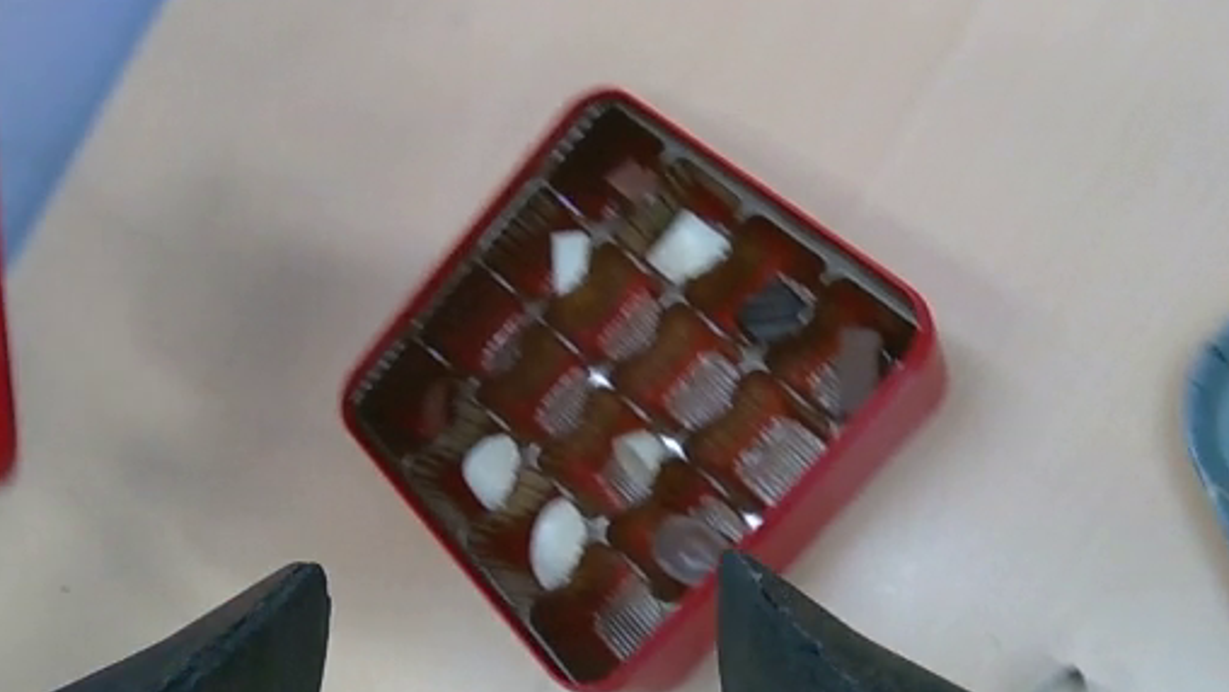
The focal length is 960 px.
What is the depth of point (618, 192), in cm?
40.0
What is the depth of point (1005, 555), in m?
0.334
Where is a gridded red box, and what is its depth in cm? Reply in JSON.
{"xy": [816, 502], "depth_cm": 33.3}
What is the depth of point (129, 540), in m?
0.541
